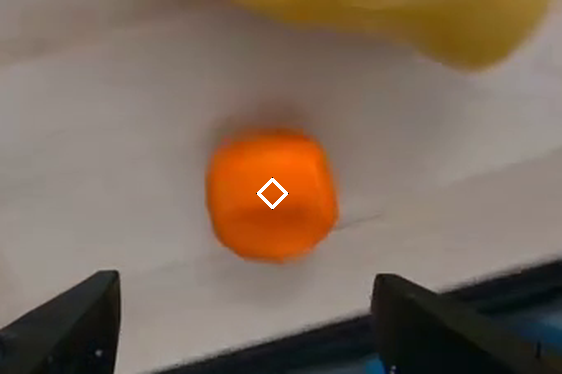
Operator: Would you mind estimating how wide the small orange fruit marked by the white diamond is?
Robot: roughly 4.1 cm
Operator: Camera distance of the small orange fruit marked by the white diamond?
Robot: roughly 16.5 cm
